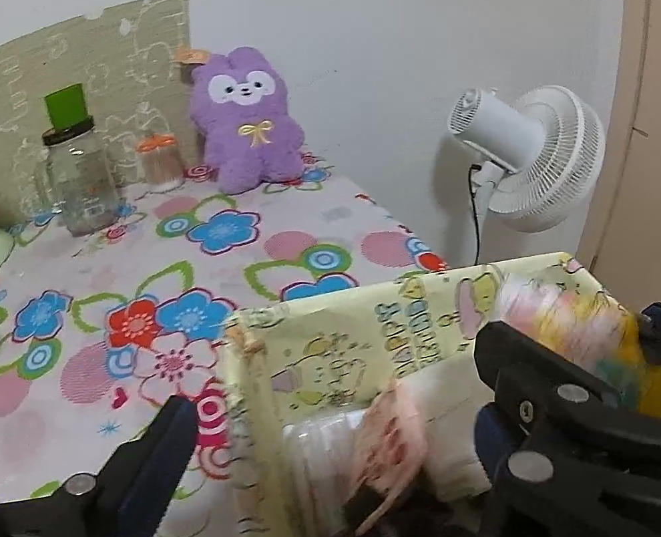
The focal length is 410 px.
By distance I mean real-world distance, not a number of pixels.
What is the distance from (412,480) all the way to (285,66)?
24.33 inches

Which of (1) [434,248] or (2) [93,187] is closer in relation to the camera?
(2) [93,187]

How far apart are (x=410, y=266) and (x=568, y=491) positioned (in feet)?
1.083

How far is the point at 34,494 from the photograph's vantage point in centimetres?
18.9

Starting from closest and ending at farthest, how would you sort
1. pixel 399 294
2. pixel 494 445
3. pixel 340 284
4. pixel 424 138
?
pixel 494 445, pixel 399 294, pixel 340 284, pixel 424 138

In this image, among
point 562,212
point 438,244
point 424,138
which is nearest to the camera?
point 562,212

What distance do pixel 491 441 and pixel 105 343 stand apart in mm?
317

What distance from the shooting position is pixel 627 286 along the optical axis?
0.996 m

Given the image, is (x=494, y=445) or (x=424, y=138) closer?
(x=494, y=445)

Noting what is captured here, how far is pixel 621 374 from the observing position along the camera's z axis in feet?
0.355

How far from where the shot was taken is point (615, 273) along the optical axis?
1033 millimetres

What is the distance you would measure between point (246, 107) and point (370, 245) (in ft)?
0.838

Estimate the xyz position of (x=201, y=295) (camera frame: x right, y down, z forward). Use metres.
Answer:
(-0.114, 0.023, 0.352)

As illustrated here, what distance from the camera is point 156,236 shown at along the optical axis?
17.42 inches

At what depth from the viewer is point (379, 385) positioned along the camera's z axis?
0.213 metres

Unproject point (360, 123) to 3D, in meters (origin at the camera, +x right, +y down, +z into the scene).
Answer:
(0.054, -0.259, 0.706)

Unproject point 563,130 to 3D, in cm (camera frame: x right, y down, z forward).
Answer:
(38.7, -23.6, 58.1)

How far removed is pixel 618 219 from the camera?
97.5 centimetres

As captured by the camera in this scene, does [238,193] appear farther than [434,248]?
No

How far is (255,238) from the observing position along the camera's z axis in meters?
0.424

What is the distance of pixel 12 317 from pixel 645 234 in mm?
1336

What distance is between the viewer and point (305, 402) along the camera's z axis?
0.205 meters

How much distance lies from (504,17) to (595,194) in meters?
0.636
